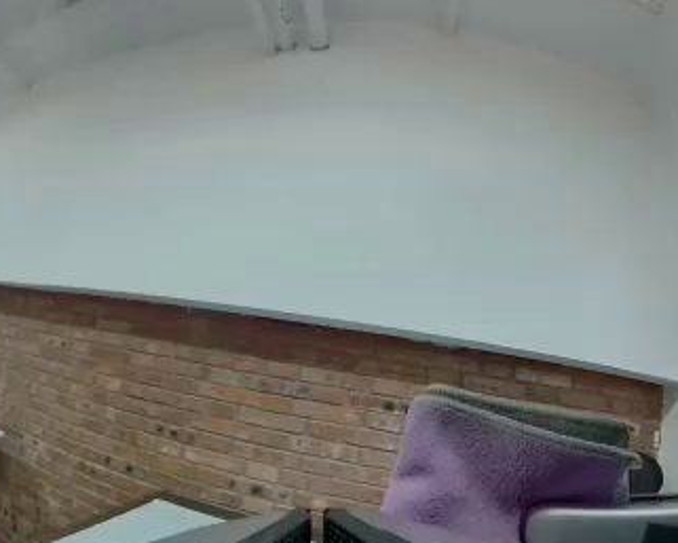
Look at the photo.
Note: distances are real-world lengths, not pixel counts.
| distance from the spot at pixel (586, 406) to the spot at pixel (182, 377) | 147 centimetres |
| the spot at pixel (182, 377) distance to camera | 101 centimetres |
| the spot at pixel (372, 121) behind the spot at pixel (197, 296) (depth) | 25 centimetres |
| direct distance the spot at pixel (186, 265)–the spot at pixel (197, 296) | 13 centimetres |
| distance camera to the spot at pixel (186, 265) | 104 centimetres |
